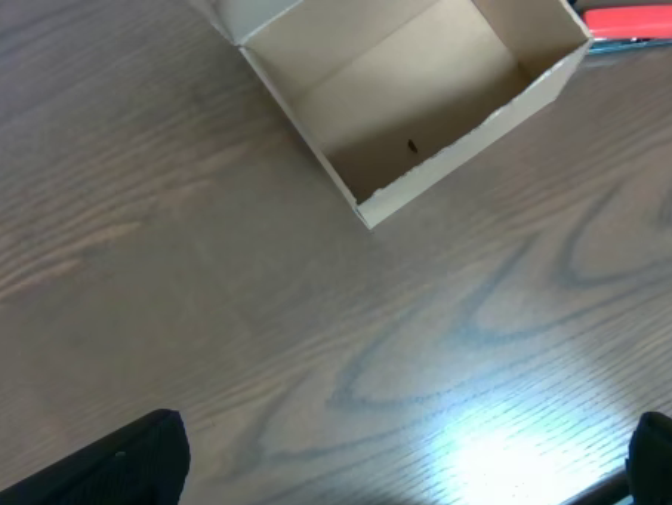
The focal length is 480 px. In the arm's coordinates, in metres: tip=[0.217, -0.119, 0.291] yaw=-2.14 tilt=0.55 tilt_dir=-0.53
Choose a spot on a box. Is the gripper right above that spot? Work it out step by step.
Box: pixel (404, 80)
Going straight down, the gripper lands at: (409, 343)
Offset right in the picture ≈ -0.006 m
Offset up in the picture ≈ 0.222 m
Picture right, in the arm's axes = (cos(yaw), sin(yaw)) = (cos(-2.14), sin(-2.14)) = (-0.539, -0.842)
Picture up, in the arm's axes = (-sin(yaw), cos(yaw)) = (0.842, -0.539)
Move = offset right × picture right + offset up × picture up = -0.006 × (-0.539, -0.842) + 0.222 × (0.842, -0.539) = (0.190, -0.115) m
Goal = tip + move = (0.217, -0.119) + (0.190, -0.115) = (0.407, -0.234) m
Distance to move = √(0.190² + (-0.115)²) = 0.222 m
Lined up (within 0.02 m)? 0.222 ≥ 0.02, so no
